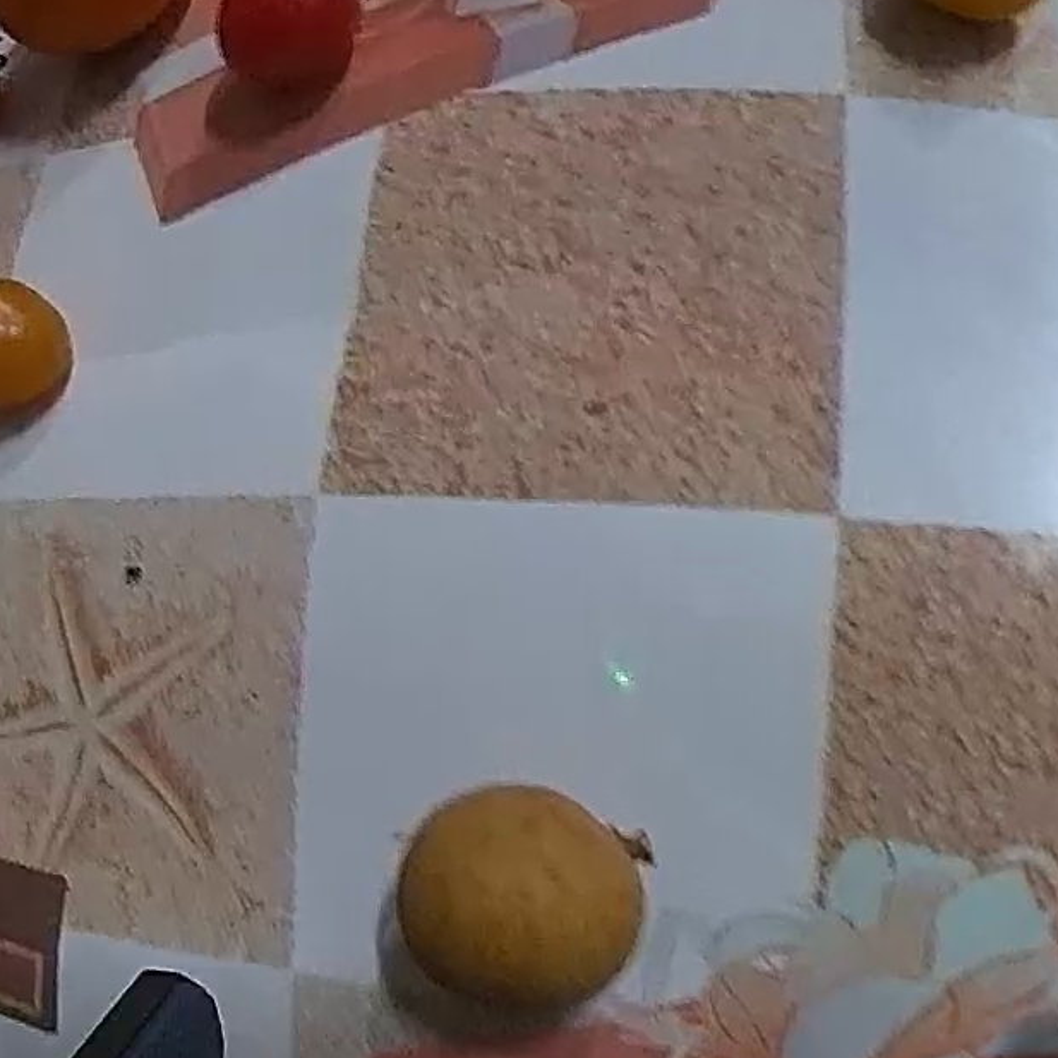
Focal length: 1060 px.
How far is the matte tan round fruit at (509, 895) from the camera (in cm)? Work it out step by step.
True size: about 2.7 cm
Endpoints: (398, 859), (640, 937)
Size in pixels = sqrt((640 - 398)^2 + (937 - 859)^2) = 254 px
Distance = focal length * true size / size in pixels = 1060 * 2.7 / 254 = 11.3 cm
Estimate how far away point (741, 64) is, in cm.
13.2
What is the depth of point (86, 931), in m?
0.132
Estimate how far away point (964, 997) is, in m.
0.122
